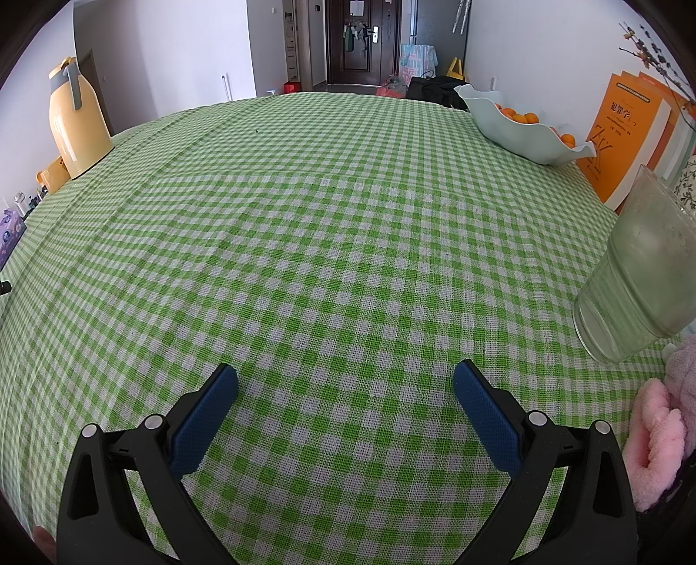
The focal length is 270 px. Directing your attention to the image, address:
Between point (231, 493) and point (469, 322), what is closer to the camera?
point (231, 493)

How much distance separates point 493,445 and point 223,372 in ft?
0.350

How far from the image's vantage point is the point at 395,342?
0.127 m

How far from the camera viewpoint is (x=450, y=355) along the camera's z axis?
0.402 feet

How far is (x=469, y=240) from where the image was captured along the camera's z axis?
170mm

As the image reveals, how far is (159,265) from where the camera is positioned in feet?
0.524

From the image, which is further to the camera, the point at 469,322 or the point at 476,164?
the point at 476,164

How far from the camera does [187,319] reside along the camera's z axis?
0.134 meters

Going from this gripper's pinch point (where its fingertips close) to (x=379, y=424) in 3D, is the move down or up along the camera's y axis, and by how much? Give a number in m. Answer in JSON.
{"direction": "down", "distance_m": 0.021}

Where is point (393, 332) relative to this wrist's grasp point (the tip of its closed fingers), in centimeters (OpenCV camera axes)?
(2.2, -1.5, 0.2)

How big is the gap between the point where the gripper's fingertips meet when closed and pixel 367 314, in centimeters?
2.7

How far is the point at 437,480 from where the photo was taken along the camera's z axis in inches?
3.45

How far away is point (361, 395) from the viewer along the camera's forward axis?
11.3 cm

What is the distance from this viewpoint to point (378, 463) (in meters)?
0.094

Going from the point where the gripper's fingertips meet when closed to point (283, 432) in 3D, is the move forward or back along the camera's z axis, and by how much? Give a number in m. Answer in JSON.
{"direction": "back", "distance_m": 0.027}

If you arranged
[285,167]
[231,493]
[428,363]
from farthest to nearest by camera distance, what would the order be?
[285,167] > [428,363] > [231,493]

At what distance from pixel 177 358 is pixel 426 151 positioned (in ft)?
0.944

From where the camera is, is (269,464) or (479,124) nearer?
(269,464)

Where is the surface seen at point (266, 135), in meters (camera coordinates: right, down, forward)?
(-0.099, -0.191, 0.282)

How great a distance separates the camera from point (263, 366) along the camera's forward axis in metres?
0.120

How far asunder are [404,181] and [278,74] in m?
2.899

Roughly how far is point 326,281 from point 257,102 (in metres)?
0.461

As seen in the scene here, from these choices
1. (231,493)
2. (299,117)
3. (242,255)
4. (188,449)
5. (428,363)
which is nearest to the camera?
(188,449)

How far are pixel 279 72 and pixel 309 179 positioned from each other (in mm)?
2889

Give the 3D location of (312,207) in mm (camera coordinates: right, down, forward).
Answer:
(-25, -61, 190)

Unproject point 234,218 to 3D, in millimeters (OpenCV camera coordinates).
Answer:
(-85, -54, 185)

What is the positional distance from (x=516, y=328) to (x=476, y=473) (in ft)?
0.272
